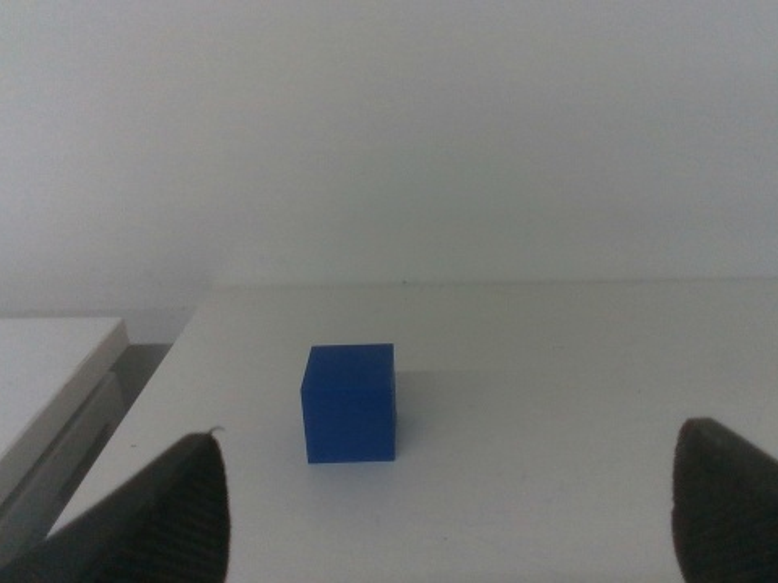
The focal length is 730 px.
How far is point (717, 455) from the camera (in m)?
0.102
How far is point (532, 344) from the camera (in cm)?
54.7
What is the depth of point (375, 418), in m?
0.410
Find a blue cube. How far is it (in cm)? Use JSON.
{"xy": [349, 402], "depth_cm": 40.6}
